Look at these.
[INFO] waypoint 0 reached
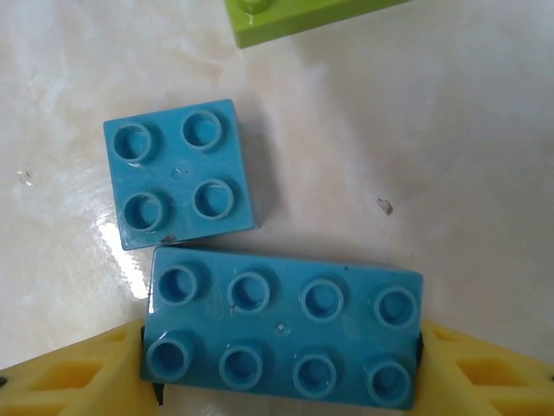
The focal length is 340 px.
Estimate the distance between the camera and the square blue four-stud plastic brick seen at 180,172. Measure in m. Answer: 0.080
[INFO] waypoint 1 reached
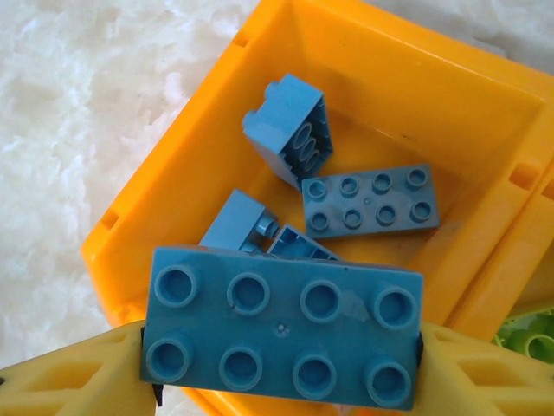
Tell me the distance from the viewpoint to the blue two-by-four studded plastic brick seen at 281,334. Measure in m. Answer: 0.075
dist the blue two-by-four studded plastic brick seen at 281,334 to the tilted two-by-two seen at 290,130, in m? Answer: 0.087
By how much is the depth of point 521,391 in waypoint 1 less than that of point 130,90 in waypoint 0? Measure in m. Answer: 0.043
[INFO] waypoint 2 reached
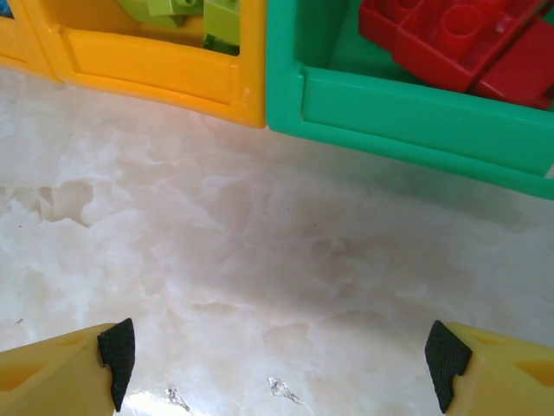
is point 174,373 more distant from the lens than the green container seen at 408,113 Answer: yes
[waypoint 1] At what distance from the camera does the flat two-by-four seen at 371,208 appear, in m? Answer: 0.165
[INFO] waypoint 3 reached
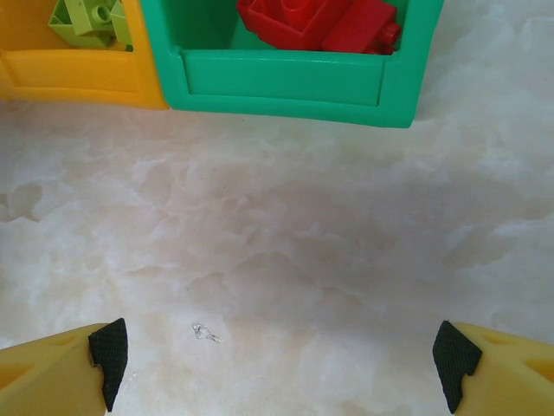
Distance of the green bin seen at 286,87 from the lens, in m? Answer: 0.153
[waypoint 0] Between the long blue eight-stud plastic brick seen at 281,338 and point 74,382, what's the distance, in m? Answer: 0.044
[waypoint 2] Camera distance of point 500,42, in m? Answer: 0.112
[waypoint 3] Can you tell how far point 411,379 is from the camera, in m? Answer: 0.144
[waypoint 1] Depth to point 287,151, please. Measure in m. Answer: 0.148
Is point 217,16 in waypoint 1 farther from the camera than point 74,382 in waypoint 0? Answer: yes
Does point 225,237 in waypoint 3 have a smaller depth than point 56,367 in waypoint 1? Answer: no
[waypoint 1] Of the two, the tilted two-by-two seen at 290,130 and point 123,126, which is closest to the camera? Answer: tilted two-by-two seen at 290,130
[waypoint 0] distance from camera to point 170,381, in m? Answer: 0.075
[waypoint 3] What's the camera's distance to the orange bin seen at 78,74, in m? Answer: 0.184
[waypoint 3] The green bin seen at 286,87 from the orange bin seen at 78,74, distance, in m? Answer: 0.119
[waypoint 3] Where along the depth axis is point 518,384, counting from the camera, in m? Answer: 0.062
